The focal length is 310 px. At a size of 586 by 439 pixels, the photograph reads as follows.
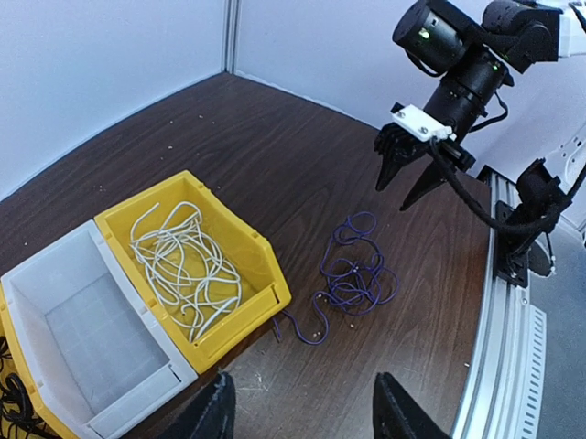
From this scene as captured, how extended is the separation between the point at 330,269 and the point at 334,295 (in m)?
0.04

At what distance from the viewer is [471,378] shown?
0.969 ft

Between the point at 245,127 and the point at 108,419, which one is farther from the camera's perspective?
the point at 245,127

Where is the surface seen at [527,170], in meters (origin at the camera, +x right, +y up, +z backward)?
(0.355, 0.091, -0.387)

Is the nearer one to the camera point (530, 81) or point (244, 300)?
point (244, 300)

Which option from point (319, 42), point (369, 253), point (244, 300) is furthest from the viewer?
point (319, 42)

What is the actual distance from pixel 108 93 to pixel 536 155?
0.90 metres

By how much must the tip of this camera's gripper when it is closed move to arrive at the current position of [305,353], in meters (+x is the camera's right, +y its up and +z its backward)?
(0.003, -0.074, -0.204)

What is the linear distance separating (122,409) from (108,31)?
23.02 inches

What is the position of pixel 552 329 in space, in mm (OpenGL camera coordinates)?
(388, -156, -348)

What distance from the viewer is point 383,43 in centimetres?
55.1

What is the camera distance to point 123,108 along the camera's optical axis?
53.2 centimetres

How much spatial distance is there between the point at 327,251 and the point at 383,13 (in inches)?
19.67

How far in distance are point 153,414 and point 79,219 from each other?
0.28m

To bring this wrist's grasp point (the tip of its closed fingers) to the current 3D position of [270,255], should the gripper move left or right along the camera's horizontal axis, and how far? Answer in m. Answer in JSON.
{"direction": "left", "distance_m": 0.029}

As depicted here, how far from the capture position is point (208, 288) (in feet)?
1.06

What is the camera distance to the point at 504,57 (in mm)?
220

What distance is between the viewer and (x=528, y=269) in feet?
1.38

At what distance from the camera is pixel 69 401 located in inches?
6.98

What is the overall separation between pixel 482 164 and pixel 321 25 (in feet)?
1.57

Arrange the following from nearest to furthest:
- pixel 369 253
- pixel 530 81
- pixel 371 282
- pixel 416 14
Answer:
pixel 416 14 → pixel 371 282 → pixel 369 253 → pixel 530 81

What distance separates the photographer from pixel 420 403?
0.27 m

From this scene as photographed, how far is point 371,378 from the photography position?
0.942 ft

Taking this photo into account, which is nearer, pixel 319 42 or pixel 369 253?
pixel 369 253

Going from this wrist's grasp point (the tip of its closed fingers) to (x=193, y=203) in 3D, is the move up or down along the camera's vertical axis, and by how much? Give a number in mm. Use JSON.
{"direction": "up", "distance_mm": 81}

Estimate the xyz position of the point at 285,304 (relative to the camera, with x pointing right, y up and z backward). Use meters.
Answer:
(-0.015, -0.074, -0.298)

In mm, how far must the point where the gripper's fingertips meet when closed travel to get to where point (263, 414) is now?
200
